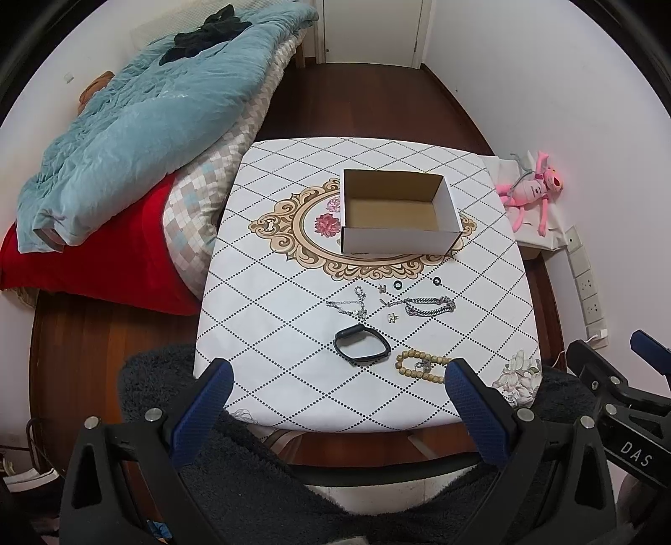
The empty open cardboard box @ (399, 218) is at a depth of 41.8 centimeters.
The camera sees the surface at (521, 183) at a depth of 71.8 centimeters.
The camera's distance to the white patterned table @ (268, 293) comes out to 37.0 centimeters.
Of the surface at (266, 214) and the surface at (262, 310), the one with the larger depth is the surface at (266, 214).
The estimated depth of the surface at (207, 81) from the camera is 40.7 centimeters.
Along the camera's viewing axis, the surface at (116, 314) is 79.4 centimeters out.
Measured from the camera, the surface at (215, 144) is 48.0 centimeters away.
